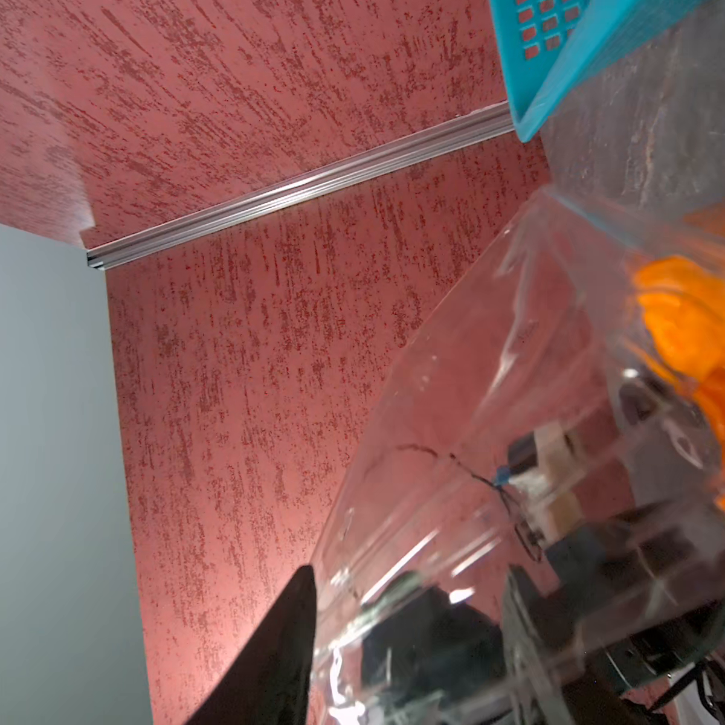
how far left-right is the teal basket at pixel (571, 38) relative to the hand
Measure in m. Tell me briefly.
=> It's 0.062 metres to the right.
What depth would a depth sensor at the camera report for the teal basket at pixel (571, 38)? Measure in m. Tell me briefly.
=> About 0.155 metres from the camera.
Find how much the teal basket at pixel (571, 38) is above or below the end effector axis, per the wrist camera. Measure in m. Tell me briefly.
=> Estimate: 0.120 metres up.
